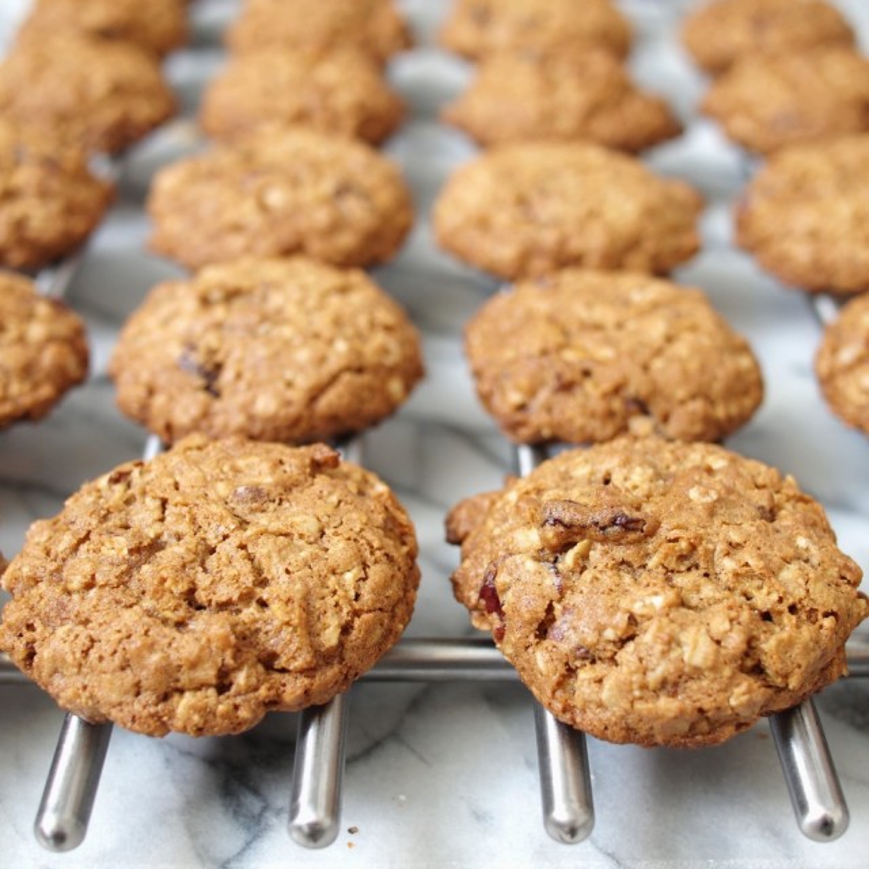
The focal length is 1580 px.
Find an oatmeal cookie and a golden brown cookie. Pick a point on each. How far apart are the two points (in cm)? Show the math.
Oatmeal cookie: at (660, 589), depth ≈ 26.1 cm
Golden brown cookie: at (265, 353), depth ≈ 31.4 cm
Difference in the image plane ≈ 8.2 cm
Depth difference = 31.4 - 26.1 = 5.3 cm
Total distance = √(difference in the image plane² + depth difference²) = √(8.2² + 5.3²) = 9.8 cm
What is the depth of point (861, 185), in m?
0.376
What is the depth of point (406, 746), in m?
0.287
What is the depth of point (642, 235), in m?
0.364
